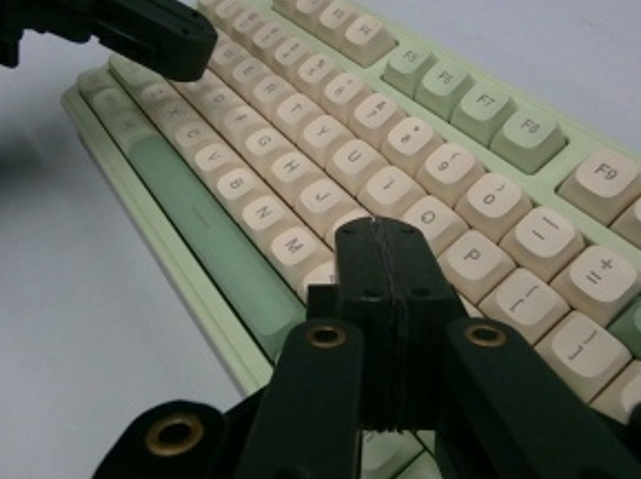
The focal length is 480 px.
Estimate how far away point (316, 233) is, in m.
0.167
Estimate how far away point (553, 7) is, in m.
0.250
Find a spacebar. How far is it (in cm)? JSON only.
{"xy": [269, 309], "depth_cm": 15.0}
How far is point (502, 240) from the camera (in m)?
0.147
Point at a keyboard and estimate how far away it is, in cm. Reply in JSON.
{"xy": [624, 253], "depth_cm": 13.7}
